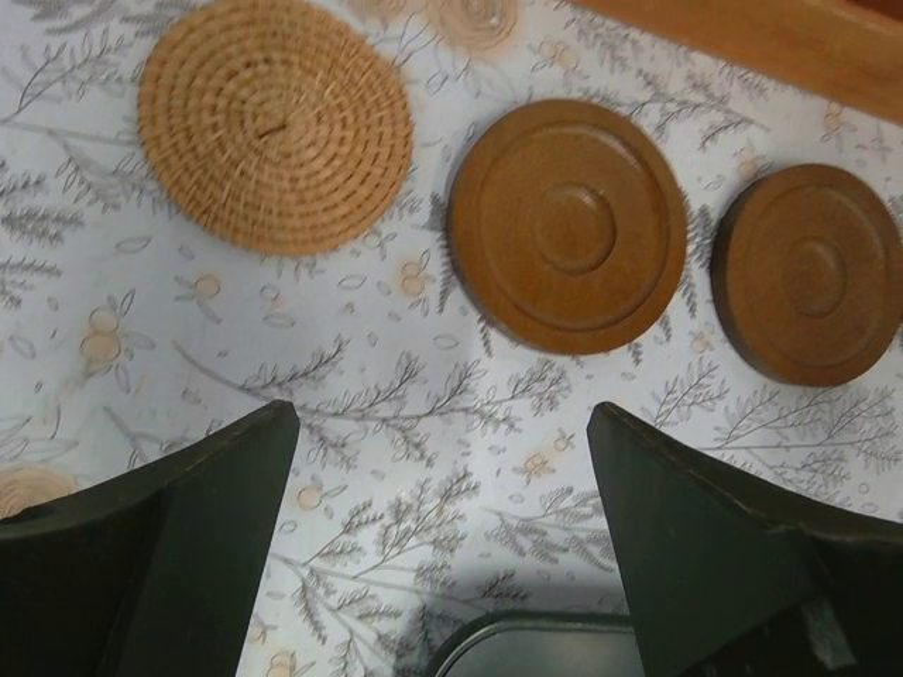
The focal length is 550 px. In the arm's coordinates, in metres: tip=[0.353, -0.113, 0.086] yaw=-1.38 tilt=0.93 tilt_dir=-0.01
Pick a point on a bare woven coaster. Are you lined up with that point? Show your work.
Bare woven coaster: pixel (275, 124)
Where the gripper would land if lowered vertically: (393, 396)
Error right in the image ≈ -0.047 m
Error up in the image ≈ 0.103 m
Image right, in the arm's axes = (cos(yaw), sin(yaw)) = (cos(-1.38), sin(-1.38)) = (0.190, -0.982)
Image up, in the arm's axes = (-sin(yaw), cos(yaw)) = (0.982, 0.190)
Move = error right · image right + error up · image up = -0.047 · (0.190, -0.982) + 0.103 · (0.982, 0.190) = (0.092, 0.066) m
New position = tip + move = (0.353, -0.113) + (0.092, 0.066) = (0.445, -0.047) m
Distance to move = √(0.092² + 0.066²) = 0.113 m
Lined up (within 0.02 m)? 0.113 ≥ 0.02, so no
